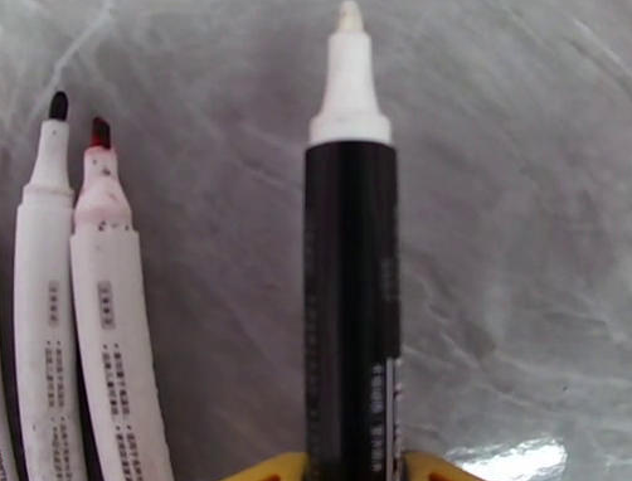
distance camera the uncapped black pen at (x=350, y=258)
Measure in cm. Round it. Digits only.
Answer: 7
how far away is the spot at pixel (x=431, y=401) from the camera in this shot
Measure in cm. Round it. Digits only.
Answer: 11
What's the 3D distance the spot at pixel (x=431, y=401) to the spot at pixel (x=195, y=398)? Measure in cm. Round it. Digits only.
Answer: 5
